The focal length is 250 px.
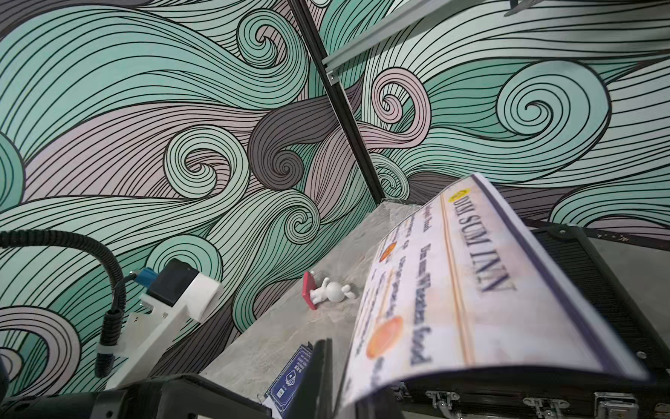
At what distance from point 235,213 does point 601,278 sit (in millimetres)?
643

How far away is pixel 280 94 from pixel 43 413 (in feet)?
2.092

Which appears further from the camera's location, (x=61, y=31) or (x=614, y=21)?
(x=61, y=31)

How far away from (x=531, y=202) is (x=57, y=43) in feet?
2.854

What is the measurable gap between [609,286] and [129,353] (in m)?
0.461

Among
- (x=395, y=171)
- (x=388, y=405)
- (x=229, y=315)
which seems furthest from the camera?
(x=395, y=171)

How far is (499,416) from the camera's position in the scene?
0.882ft

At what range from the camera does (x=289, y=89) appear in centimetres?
66.8

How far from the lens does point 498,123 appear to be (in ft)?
1.458

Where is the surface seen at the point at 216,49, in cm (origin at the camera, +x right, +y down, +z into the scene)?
(-26.2, -33.1, 56.3)

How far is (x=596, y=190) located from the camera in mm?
385

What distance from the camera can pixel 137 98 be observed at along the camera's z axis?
19.47 inches

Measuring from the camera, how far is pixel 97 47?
1.500 ft

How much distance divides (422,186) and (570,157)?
0.302 metres

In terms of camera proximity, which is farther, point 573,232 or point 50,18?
point 50,18

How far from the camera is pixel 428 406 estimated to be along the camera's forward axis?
0.307 m

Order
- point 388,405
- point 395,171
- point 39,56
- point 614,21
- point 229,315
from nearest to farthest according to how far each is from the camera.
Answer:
point 388,405
point 614,21
point 39,56
point 229,315
point 395,171

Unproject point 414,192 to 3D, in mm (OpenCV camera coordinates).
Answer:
(219, -43, 697)

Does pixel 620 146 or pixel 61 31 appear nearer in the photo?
pixel 620 146

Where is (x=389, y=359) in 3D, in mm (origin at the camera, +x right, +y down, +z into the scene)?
(16, 40, 72)

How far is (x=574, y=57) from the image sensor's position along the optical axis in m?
0.333

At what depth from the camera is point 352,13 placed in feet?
1.813

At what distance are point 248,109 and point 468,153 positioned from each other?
503 millimetres
